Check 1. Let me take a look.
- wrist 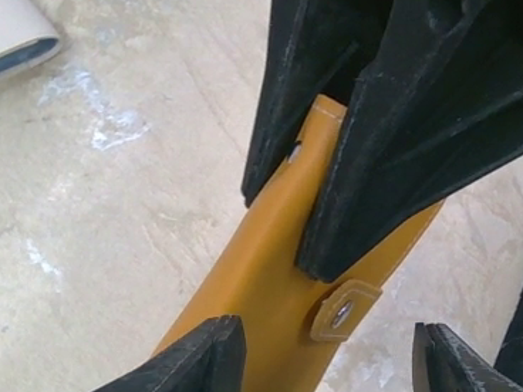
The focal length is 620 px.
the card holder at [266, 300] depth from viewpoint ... 15.8 cm
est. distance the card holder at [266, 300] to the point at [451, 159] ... 6.0 cm
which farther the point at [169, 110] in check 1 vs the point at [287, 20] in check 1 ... the point at [169, 110] in check 1
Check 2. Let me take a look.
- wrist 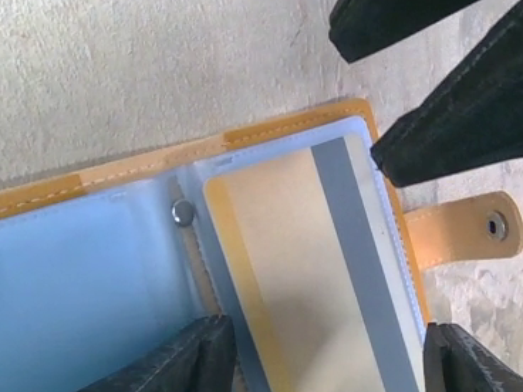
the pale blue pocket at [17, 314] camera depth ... 12.1 cm
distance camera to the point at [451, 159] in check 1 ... 15.5 cm
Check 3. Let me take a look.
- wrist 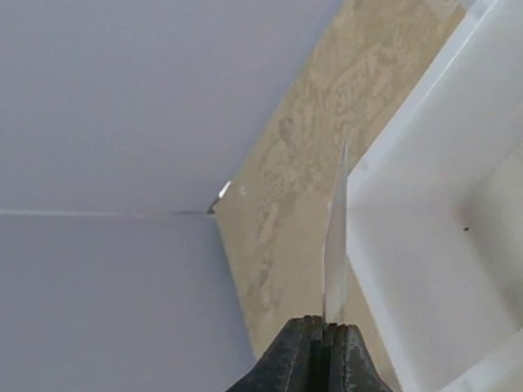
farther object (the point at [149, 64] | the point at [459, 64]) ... the point at [149, 64]
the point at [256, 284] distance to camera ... 54.3 cm
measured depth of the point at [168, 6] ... 41.9 cm
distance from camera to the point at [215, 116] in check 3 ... 52.4 cm
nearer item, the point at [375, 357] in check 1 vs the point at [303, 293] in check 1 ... the point at [303, 293] in check 1
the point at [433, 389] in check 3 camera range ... 24.3 cm
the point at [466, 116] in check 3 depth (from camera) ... 26.5 cm
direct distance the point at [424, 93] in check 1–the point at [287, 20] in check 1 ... 4.0 cm
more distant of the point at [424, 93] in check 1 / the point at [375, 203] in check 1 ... the point at [375, 203] in check 1
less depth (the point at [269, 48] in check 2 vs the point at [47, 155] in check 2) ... the point at [47, 155] in check 2
